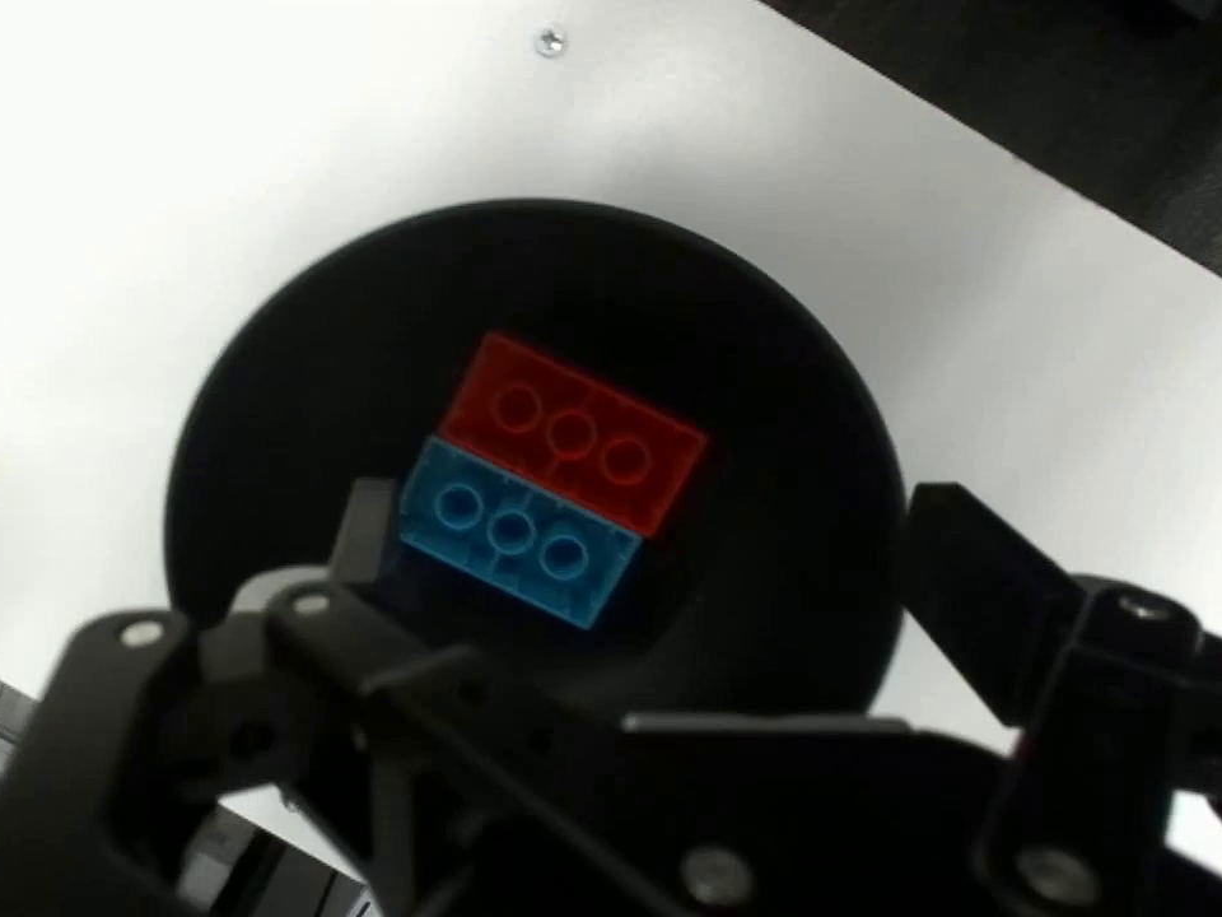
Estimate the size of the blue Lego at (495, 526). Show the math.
Physical span ≈ 6.3 cm
Edges: (406, 483), (616, 585)
Span in the image = √((616 − 406)² + (585 − 483)²) = 233 px
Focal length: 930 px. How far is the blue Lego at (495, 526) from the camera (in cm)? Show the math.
Depth = focal length × physical span / span in the image = 930 × 6.3 / 233 = 25.1 cm
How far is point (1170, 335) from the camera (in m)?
0.245
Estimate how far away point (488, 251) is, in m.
0.212
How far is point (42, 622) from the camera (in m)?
0.317
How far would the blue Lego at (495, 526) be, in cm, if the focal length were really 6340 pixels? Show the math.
Depth = focal length × physical span / span in the image = 6340 × 6.3 / 233 = 171.4 cm
